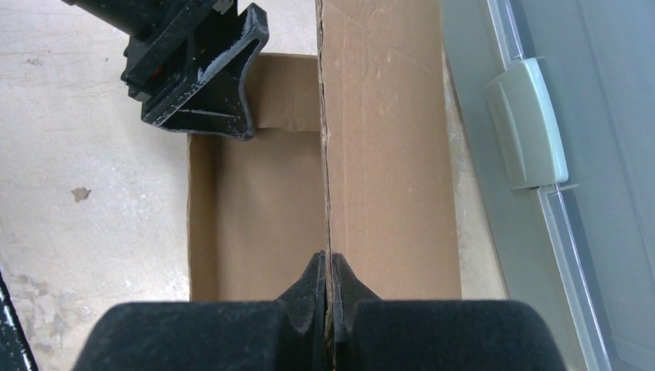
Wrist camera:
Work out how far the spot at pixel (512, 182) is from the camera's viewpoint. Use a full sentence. The camera is separated from the spot at pixel (512, 182) by 26.4 centimetres.
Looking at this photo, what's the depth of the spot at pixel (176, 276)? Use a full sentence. From the lens, the spot at pixel (176, 276) is about 31.9 centimetres away.
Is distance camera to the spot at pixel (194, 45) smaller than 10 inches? Yes
